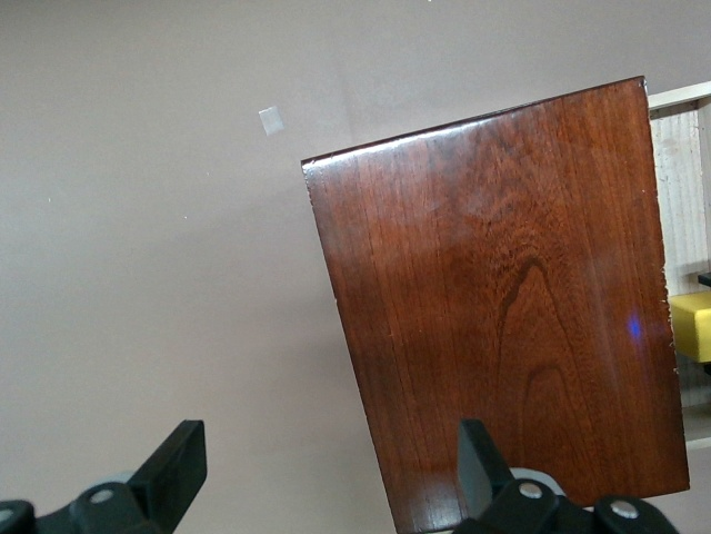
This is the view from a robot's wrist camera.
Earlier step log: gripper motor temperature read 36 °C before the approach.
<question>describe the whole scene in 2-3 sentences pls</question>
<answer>A shiny dark wood panel with visible grain lies at an angle over a plain greyish surface. Behind its right edge is part of a light wooden box or drawer with a yellow block-like object in it. Two black gripper fingers come in from the bottom, and a small pale square patch is on the surface near the top.</answer>
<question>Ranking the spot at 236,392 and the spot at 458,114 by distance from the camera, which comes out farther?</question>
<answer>The spot at 236,392</answer>
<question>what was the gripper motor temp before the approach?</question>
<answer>36 °C</answer>
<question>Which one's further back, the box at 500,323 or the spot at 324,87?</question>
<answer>The spot at 324,87</answer>
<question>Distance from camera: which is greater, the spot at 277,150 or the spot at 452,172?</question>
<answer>The spot at 277,150</answer>
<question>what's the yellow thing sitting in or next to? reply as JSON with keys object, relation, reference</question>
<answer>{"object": "yellow block-like object", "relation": "in", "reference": "pale wooden box or drawer"}</answer>
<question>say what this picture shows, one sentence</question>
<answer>A wrist camera view of a glossy reddish-brown wooden panel partly covering a pale wooden box on a plain grey surface, with black gripper fingers at the bottom edge.</answer>
